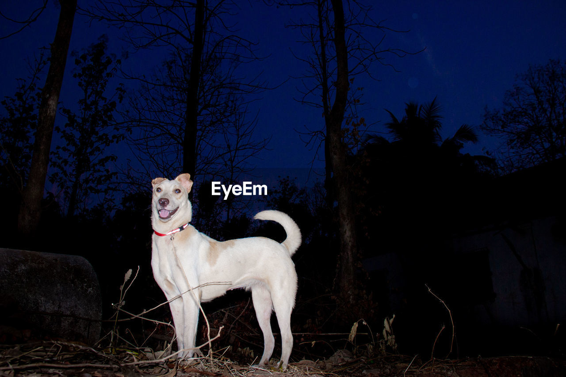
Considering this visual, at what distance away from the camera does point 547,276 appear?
8.77 m

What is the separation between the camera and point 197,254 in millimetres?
3943

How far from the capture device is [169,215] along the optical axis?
3830mm

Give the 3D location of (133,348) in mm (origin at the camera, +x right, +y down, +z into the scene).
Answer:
(-1078, 1153, 2633)

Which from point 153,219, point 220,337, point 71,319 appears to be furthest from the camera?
point 220,337

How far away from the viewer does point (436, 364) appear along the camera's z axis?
375cm

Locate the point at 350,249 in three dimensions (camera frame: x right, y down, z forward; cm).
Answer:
(130, 119, 705)

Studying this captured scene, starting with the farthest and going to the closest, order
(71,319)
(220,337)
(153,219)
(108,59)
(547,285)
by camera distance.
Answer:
(108,59)
(547,285)
(220,337)
(153,219)
(71,319)

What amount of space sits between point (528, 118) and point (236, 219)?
63.8ft

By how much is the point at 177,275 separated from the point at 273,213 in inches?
53.7

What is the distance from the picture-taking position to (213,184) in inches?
328

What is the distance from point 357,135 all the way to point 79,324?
21.1ft

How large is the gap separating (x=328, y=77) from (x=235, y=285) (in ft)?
20.0

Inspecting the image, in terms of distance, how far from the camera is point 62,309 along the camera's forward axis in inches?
131

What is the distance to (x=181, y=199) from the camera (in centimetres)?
394

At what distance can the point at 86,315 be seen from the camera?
3496 millimetres

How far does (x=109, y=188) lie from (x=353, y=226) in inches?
252

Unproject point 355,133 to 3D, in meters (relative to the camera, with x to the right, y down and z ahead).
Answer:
(1.61, -1.23, 8.11)

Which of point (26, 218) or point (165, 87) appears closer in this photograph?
point (26, 218)

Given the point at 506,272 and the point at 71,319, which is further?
the point at 506,272

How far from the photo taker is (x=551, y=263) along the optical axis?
28.7 feet

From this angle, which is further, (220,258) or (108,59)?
(108,59)

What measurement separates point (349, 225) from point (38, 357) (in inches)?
232
